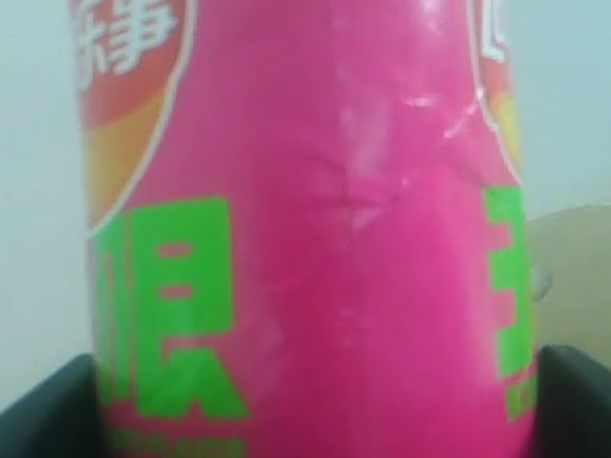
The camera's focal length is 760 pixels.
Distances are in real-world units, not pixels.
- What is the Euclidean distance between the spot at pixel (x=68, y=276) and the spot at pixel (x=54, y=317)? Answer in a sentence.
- It comes to 21 millimeters.
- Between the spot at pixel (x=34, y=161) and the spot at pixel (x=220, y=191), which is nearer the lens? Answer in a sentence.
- The spot at pixel (x=220, y=191) is nearer the lens.
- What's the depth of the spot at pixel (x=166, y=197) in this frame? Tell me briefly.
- 88 millimeters from the camera.
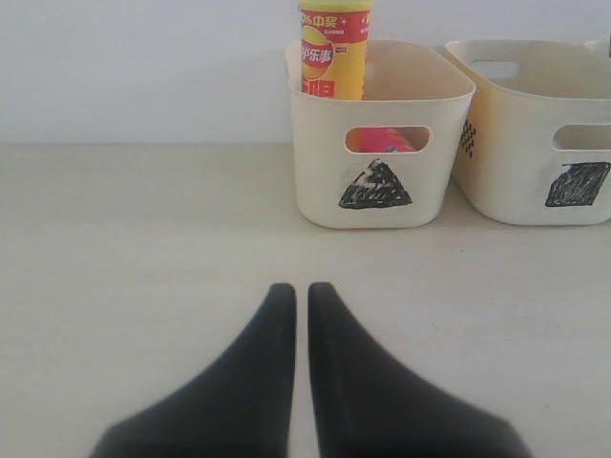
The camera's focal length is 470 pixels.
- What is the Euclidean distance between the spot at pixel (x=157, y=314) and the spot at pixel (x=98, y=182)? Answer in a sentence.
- It comes to 261 millimeters.
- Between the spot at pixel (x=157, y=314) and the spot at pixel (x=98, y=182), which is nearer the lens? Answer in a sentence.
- The spot at pixel (x=157, y=314) is nearer the lens.
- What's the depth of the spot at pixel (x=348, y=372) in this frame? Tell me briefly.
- 73 millimeters from the camera.
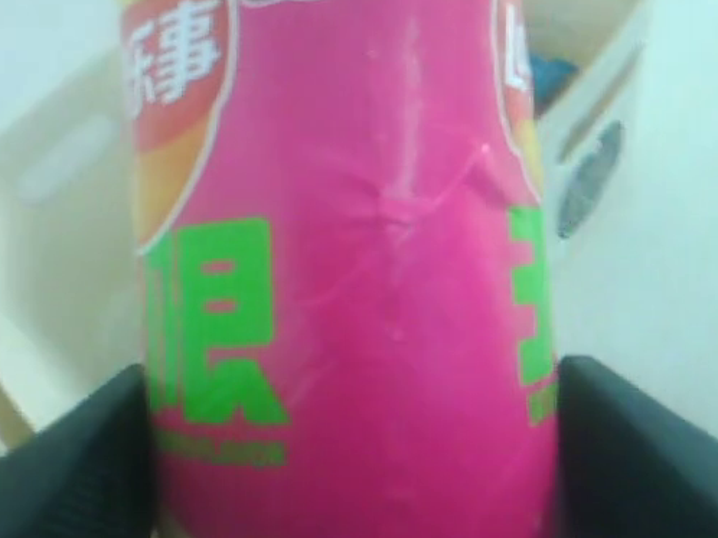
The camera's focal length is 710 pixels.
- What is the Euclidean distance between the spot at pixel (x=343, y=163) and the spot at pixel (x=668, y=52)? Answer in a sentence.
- It comes to 464 millimeters.
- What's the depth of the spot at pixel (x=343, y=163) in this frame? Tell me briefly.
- 83 millimeters from the camera.
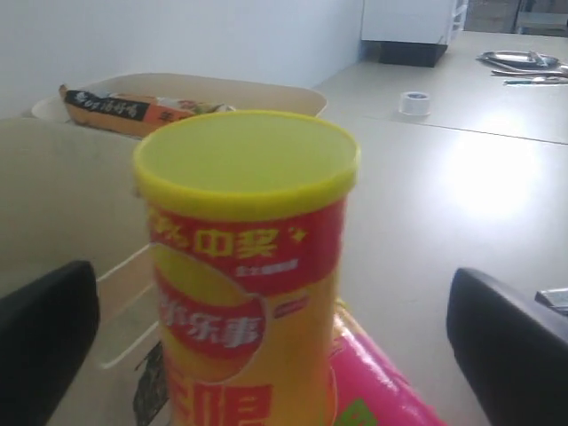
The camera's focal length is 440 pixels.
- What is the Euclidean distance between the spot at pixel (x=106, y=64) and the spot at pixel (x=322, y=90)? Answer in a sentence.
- It comes to 591 millimeters.
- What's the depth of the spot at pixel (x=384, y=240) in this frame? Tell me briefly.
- 448 millimeters from the camera.
